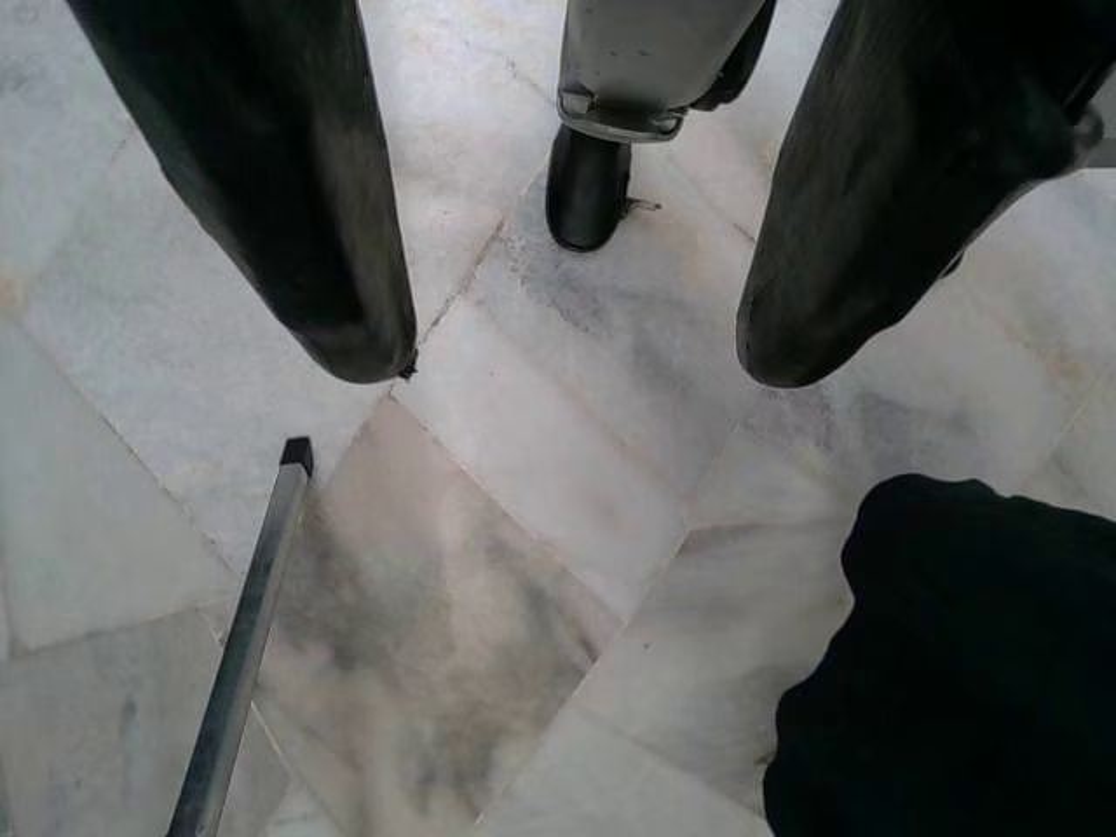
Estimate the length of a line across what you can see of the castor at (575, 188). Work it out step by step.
True span: about 6.8 cm
Opposite edges: (546, 188), (626, 188)
Apparent span = 626 - 546 = 80 px
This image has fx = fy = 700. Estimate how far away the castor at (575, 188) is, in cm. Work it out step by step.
Distance = focal length * true span / apparent span = 700 * 6.8 / 80 = 59.5 cm
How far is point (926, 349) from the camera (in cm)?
63.8
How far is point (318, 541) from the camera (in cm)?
64.3
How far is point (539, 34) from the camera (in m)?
0.611
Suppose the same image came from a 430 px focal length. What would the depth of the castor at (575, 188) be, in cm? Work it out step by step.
Distance = focal length * true span / apparent span = 430 * 6.8 / 80 = 36.5 cm
